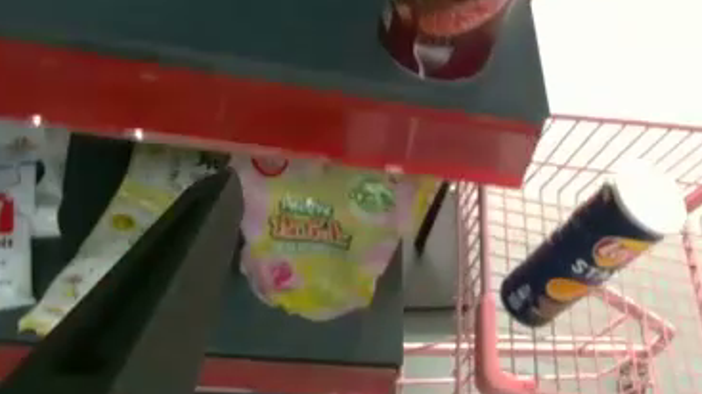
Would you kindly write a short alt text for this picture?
A gripper's view of packets on red-edged shelves beside a pink wire cart and a blue can.

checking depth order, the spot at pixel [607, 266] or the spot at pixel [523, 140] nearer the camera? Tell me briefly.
The spot at pixel [523, 140].

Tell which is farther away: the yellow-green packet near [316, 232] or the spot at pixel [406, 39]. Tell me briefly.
The yellow-green packet near [316, 232] is the farther one.

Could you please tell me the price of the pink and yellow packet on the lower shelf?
Sorry, the photo doesn't show its price.

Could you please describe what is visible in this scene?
The photo shows dark shelves with red edges, holding colourful packets and a reddish container on the upper level. To the right is a pink wire basket or cart with a dark blue cylindrical can that has a white lid. A dark gripper finger reaches in from the lower left.

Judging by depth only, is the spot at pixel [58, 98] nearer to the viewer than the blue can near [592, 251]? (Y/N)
Y.

